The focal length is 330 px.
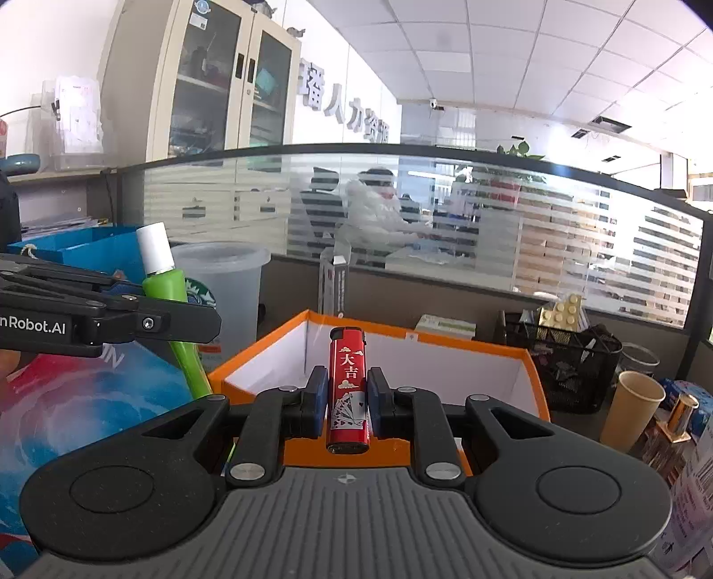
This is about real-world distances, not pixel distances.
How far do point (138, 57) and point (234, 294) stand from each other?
39.04 inches

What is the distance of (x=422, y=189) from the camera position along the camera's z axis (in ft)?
1.67

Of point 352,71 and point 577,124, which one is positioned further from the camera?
point 577,124

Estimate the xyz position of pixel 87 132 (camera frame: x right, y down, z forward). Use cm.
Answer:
(-81.7, -52.1, 72.6)

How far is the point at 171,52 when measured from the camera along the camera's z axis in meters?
0.72

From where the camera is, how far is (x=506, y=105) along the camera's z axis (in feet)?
12.36

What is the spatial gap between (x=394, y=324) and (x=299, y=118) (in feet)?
6.99

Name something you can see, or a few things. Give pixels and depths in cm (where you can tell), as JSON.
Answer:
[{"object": "wire basket", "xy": [575, 356]}, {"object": "red lighter", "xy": [348, 392], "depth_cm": 12.1}, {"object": "paper cup", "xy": [635, 410]}]

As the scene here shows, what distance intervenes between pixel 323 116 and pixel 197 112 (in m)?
1.85

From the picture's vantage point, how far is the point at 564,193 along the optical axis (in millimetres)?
417

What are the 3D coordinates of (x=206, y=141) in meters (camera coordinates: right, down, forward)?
(-0.485, -0.548, 1.018)

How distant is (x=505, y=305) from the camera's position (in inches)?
19.40

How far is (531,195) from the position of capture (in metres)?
0.44

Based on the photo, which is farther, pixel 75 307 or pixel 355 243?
pixel 355 243

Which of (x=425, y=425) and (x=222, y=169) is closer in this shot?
(x=425, y=425)

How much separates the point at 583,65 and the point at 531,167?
126.02 inches

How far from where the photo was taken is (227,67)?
0.98m

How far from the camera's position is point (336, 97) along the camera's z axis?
2.63 m
